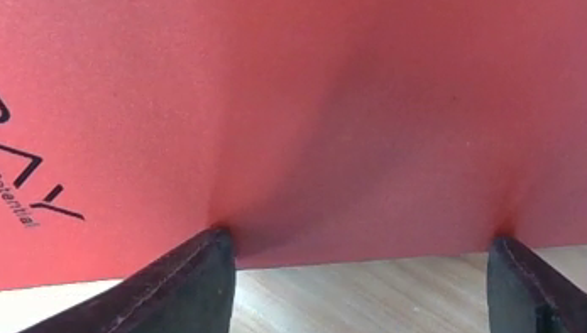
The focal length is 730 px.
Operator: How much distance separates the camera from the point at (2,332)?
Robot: about 183 mm
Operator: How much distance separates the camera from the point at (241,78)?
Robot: about 130 mm
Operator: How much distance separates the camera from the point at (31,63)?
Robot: about 131 mm
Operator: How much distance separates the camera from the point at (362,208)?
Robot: about 145 mm
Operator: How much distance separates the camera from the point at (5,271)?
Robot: about 163 mm
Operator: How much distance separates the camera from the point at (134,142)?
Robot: about 140 mm
